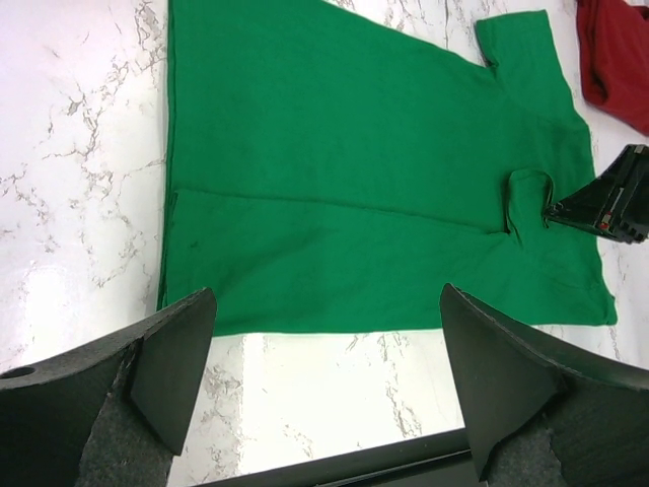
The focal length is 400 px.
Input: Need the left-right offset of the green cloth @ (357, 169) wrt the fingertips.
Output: Right: 0.029 meters.
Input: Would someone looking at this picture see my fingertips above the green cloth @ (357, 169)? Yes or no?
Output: No.
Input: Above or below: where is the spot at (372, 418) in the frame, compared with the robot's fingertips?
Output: Below.
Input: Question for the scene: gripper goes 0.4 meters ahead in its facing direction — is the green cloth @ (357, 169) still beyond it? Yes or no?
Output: No.
